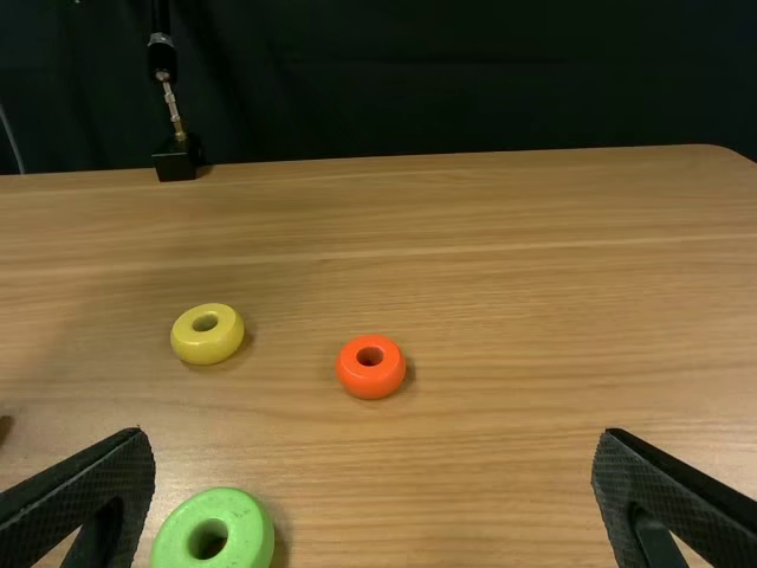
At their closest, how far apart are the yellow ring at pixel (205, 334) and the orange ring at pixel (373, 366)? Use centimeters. 7
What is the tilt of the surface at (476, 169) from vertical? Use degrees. 90
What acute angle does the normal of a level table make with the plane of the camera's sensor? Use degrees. 37
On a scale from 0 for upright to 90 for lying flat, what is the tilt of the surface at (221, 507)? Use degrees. 88
